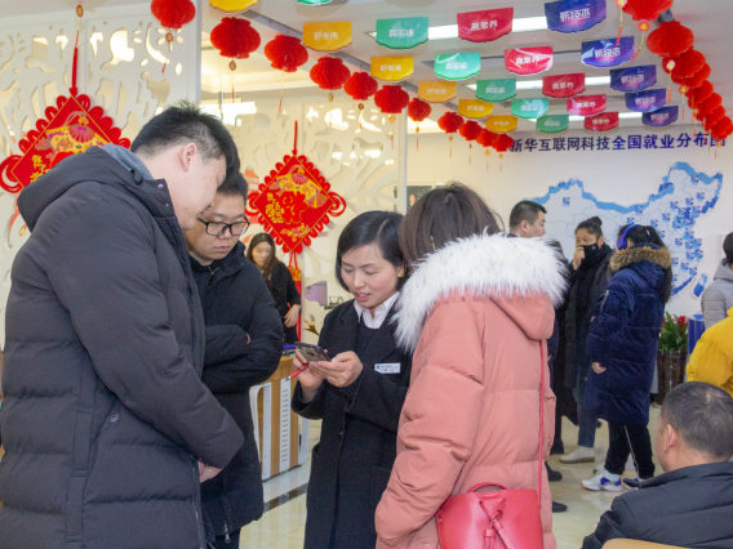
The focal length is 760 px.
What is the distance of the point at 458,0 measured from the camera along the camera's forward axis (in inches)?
219

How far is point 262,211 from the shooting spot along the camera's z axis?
8.07 m

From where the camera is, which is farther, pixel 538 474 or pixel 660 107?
pixel 660 107

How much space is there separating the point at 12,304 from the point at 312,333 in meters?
6.84

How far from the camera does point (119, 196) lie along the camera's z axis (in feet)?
5.03

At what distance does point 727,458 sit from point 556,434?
3789 mm

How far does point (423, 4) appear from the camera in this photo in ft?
18.5

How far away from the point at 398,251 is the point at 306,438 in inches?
152

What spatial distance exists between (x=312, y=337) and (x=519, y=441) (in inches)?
281

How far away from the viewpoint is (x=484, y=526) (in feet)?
5.77

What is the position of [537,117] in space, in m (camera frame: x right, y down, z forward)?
(2.00, -1.84, 8.94)

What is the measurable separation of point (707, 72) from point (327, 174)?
371cm

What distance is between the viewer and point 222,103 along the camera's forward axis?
9.06 metres

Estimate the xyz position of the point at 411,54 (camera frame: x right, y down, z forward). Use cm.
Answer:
(42, -205, 712)

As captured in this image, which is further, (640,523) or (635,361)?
(635,361)

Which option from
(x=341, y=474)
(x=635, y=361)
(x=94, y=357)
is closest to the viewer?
(x=94, y=357)

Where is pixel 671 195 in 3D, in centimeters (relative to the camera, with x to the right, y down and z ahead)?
(434, -113, 1084)

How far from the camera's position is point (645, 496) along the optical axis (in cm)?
202

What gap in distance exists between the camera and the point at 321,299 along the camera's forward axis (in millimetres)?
8932

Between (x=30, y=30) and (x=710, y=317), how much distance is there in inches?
202

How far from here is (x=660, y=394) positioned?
28.8 feet

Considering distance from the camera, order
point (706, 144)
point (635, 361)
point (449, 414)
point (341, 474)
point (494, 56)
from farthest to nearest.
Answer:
point (706, 144)
point (494, 56)
point (635, 361)
point (341, 474)
point (449, 414)
